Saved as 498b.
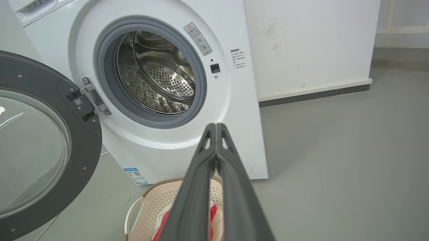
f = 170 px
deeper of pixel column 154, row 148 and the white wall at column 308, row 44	The white wall at column 308, row 44.
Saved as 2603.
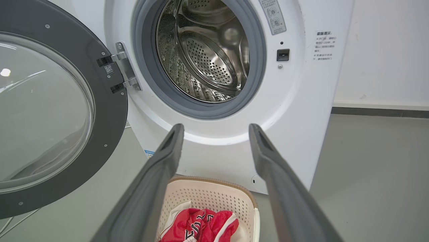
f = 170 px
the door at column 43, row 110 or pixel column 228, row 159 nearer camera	The door at column 43, row 110.
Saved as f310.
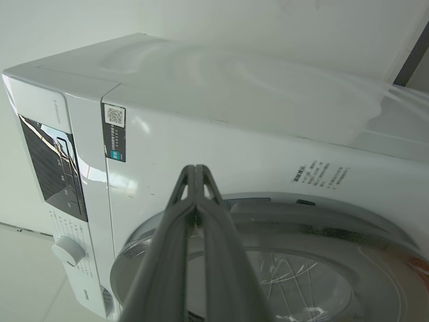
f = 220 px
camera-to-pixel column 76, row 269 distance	40cm.
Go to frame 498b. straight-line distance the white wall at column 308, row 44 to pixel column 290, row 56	10cm.
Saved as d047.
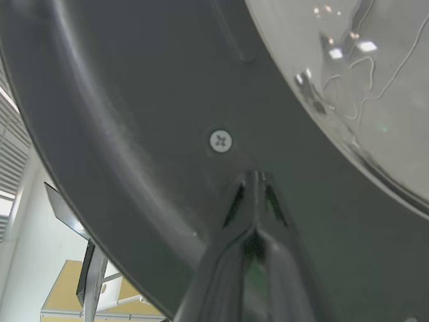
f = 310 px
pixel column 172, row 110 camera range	10cm.
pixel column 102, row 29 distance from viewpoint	10cm.
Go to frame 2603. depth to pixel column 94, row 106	42cm.
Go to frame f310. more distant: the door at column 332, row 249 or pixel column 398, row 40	Pixel column 398, row 40.
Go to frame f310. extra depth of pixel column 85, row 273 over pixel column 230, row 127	17cm.
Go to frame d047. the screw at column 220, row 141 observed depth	10cm.
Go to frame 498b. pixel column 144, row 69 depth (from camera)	86cm.
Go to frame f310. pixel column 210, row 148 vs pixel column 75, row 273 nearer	Pixel column 210, row 148.
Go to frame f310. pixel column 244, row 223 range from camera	23cm.
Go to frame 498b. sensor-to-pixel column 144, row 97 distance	80cm.
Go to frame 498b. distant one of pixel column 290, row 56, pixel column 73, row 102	Pixel column 290, row 56.
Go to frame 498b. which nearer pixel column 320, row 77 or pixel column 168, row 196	Pixel column 168, row 196.
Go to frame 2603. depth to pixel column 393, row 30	62cm.
